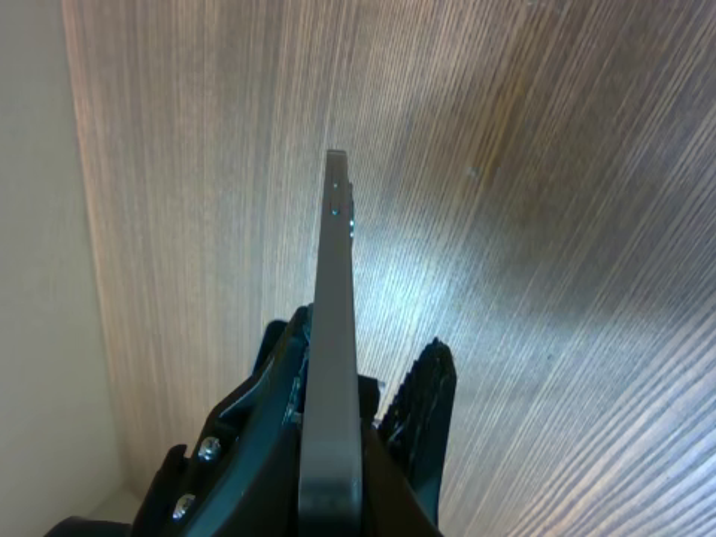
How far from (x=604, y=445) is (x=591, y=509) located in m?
0.061

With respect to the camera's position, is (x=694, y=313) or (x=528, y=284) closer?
(x=694, y=313)

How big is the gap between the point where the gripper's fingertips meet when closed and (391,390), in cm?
30.5

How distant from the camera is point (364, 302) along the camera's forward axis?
36.7 cm

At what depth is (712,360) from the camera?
26.4cm

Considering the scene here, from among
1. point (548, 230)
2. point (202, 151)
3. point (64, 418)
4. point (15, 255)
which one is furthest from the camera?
point (64, 418)

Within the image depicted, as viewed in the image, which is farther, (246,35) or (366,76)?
(246,35)

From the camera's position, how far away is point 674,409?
11.23 inches

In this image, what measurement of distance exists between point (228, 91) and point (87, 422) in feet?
1.839

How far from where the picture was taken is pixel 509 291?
30.4 centimetres

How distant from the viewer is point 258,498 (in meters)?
0.062

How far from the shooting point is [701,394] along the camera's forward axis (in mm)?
274

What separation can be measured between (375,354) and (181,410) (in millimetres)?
338

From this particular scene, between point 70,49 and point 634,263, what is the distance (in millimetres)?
471

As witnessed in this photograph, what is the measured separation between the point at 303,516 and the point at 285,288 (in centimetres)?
34.2

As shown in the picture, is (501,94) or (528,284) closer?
(501,94)

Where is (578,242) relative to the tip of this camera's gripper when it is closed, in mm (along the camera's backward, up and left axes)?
(-177, 49, -126)

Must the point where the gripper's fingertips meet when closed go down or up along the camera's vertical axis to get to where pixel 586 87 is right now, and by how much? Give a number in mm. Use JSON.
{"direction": "up", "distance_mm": 122}

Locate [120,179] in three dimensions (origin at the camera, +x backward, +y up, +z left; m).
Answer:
(-0.459, 0.087, 0.233)

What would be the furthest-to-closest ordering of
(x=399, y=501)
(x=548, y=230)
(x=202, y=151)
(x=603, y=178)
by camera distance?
(x=202, y=151), (x=548, y=230), (x=603, y=178), (x=399, y=501)

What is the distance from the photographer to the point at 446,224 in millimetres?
306

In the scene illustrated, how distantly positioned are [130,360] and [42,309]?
0.131 metres

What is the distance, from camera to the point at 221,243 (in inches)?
16.65

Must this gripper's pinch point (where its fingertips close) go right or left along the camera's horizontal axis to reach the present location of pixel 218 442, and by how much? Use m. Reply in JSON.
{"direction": "left", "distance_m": 0.038}

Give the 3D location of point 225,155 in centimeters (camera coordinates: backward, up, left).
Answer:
(-37.5, 8.9, 10.4)

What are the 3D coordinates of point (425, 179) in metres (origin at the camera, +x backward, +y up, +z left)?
(-0.301, 0.055, -0.041)

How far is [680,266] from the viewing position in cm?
25.2
